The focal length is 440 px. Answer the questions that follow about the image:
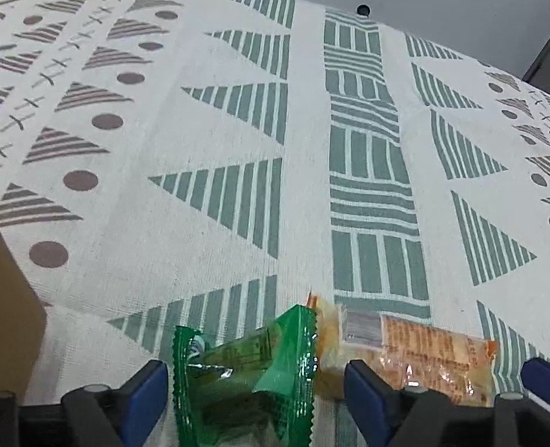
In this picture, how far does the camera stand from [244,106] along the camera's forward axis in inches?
10.82

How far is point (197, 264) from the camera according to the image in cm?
19.4

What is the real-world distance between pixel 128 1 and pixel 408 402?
367mm

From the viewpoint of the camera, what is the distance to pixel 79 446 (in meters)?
0.067

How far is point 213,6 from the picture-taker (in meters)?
0.348

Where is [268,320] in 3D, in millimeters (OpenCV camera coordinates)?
(-3, 42, 186)

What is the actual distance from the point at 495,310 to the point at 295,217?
12.5cm

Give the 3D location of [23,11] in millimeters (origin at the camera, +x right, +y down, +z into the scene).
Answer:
(-215, -192, 304)

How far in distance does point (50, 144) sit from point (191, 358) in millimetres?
149

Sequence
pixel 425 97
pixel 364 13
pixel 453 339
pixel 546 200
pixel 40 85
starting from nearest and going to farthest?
pixel 453 339 < pixel 40 85 < pixel 546 200 < pixel 425 97 < pixel 364 13

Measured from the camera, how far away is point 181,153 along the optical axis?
0.234 metres

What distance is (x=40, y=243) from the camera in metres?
0.176

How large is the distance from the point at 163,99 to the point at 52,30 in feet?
0.447

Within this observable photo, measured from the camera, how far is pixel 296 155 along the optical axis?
260mm

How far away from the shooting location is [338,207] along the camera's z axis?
0.243 meters

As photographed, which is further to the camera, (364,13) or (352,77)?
(364,13)

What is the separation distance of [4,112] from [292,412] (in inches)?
9.47

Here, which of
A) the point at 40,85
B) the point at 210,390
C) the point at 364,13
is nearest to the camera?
the point at 210,390

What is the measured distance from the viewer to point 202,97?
269mm

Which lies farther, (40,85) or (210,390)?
(40,85)

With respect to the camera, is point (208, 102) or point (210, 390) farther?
point (208, 102)

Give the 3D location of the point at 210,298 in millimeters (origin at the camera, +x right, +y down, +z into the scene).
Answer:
(-28, 32, 185)

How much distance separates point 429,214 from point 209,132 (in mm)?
140
